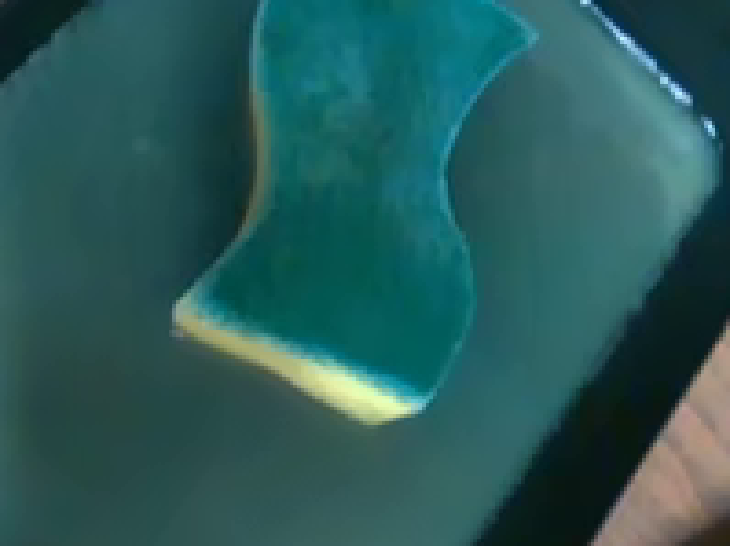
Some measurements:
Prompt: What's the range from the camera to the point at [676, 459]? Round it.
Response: About 35 cm

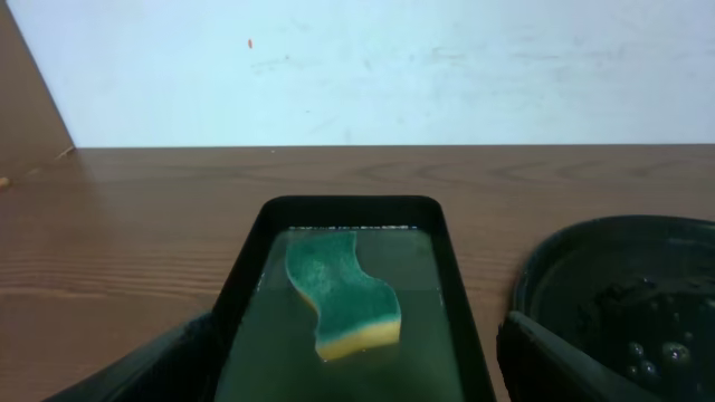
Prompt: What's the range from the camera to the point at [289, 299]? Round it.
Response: About 32 cm

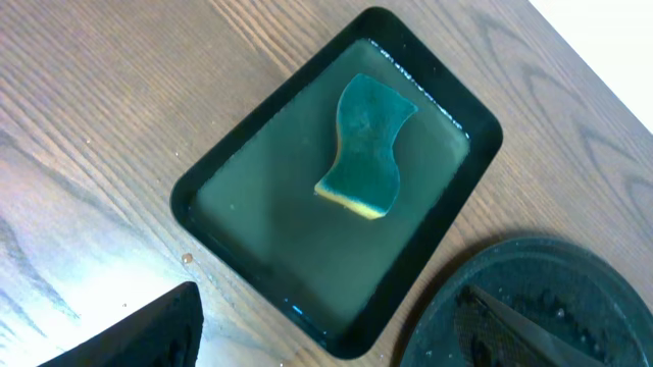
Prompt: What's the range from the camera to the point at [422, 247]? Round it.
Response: About 29 cm

